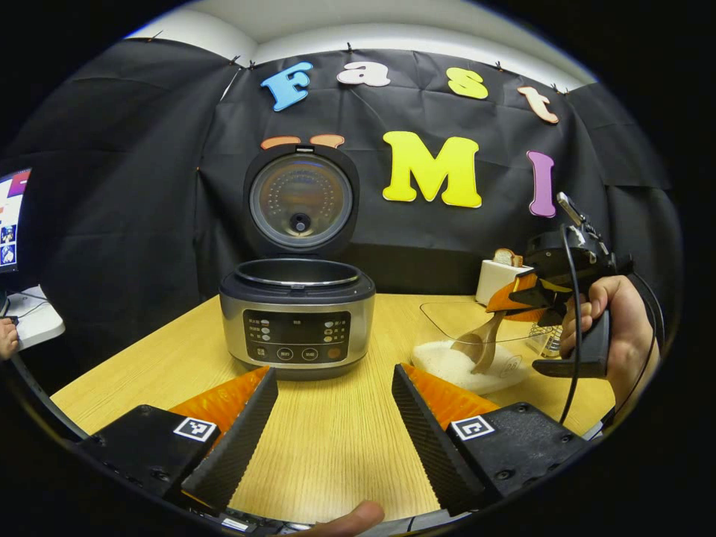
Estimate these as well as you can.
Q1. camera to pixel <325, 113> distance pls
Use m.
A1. 0.686 m

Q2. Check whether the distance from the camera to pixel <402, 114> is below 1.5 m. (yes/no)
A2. yes

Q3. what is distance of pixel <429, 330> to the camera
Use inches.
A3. 10.9 in

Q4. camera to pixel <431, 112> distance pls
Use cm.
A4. 62.8 cm

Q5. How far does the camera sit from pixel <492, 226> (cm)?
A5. 66.5 cm

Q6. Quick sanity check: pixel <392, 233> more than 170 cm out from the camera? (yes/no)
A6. no

